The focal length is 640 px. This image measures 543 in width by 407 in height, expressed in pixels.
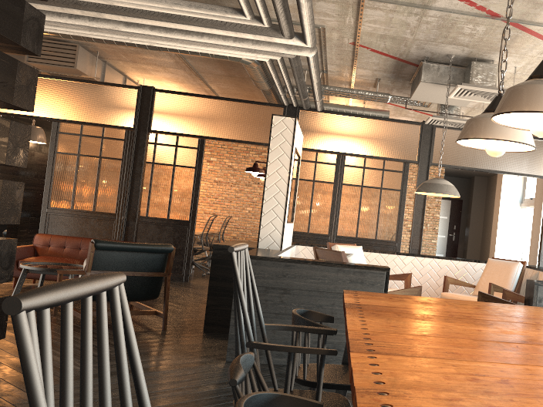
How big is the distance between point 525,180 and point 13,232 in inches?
437

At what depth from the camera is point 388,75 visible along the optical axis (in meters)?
8.17

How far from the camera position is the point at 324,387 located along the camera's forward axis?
2725mm

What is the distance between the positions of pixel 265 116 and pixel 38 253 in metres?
3.34

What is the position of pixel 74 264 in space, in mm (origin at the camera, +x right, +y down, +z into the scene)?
(-2151, 703, 8064)

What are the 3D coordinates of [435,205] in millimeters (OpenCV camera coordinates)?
(3572, 39, 13787)

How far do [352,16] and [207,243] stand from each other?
21.8 feet

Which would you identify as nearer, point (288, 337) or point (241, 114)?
point (288, 337)

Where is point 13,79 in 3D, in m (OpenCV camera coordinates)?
(-1.58, -0.79, 4.62)

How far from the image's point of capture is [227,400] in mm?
4070

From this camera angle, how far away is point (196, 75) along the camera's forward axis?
1007cm

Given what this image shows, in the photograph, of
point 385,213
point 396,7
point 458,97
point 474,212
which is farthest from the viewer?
point 474,212

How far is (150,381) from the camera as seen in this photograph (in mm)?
4434

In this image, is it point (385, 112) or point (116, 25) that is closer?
point (116, 25)

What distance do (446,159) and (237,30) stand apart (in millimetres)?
4423

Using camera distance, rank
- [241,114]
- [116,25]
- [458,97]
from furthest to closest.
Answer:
1. [241,114]
2. [458,97]
3. [116,25]

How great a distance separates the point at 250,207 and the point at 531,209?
233 inches

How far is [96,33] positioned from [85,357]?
6.28 m

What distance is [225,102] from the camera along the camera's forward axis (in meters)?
9.45

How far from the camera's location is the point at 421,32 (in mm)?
6212

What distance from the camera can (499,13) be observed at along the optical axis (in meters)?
5.30

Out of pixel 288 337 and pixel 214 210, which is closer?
pixel 288 337

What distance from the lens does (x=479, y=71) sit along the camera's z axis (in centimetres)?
670
